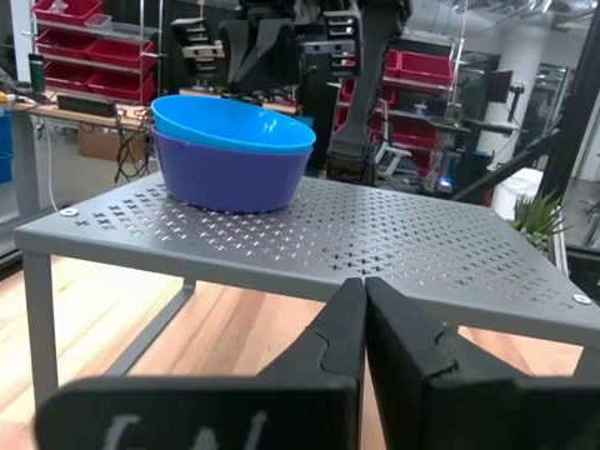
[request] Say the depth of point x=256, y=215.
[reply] 11 in
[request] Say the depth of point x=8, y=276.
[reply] 18 in
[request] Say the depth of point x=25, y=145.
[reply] 106 in
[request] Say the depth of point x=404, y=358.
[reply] 3 in
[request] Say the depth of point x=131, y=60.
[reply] 185 in
